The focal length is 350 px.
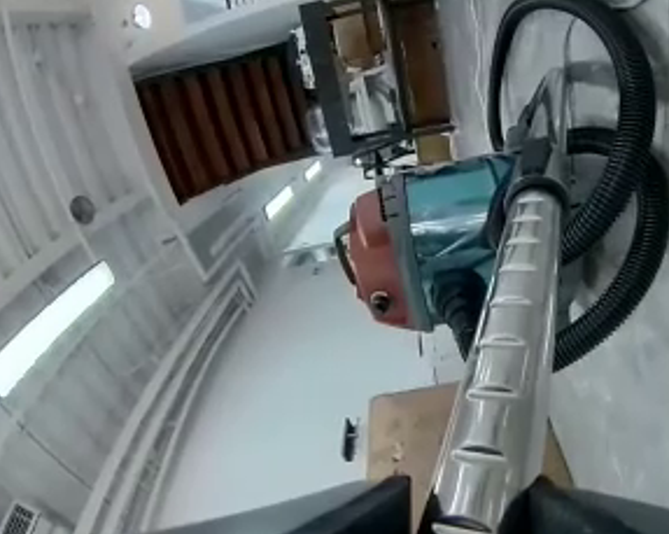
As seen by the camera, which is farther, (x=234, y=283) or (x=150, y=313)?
(x=234, y=283)

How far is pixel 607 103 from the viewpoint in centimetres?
37.3

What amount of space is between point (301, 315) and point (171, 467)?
185.4 cm

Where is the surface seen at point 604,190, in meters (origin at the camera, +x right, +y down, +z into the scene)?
(0.245, -0.082, 0.261)

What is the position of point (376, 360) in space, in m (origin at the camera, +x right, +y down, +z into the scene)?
(0.311, 0.742, 2.762)

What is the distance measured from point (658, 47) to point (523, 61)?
0.50 meters

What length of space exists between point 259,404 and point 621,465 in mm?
2727

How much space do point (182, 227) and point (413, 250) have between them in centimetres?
357.9

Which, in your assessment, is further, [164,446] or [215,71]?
[215,71]

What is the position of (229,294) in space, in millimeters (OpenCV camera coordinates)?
(-1150, 289, 4022)

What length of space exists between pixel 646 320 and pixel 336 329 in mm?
3061

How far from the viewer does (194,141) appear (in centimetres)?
386.6

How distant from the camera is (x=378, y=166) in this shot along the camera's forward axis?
3557 mm

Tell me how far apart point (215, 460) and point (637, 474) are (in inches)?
107.33

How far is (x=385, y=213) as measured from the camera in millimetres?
560

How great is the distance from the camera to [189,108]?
12.463 ft

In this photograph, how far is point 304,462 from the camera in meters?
2.17

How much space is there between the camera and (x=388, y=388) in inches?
96.77

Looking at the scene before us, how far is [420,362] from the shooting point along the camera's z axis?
255.1 centimetres

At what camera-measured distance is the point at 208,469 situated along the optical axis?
2.41 metres

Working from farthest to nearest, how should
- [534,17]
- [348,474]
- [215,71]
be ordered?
1. [215,71]
2. [348,474]
3. [534,17]

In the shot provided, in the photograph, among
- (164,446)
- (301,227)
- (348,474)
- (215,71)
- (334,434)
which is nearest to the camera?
(348,474)

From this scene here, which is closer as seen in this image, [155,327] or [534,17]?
[534,17]
